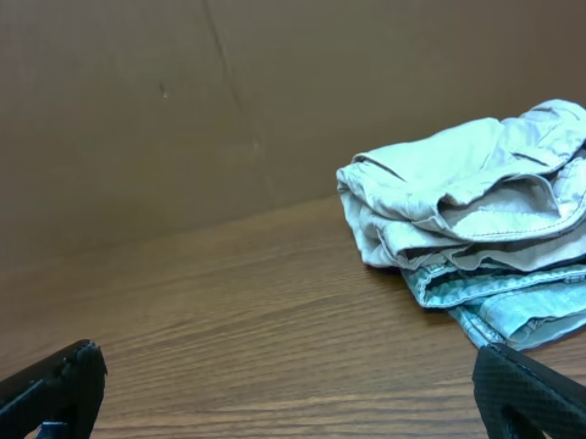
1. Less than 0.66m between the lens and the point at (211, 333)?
yes
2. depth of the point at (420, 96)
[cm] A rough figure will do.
55cm
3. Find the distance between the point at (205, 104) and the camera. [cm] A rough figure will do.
57cm
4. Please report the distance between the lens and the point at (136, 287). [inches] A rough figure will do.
21in
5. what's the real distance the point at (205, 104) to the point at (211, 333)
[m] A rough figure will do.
0.33m
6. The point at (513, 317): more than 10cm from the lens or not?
yes
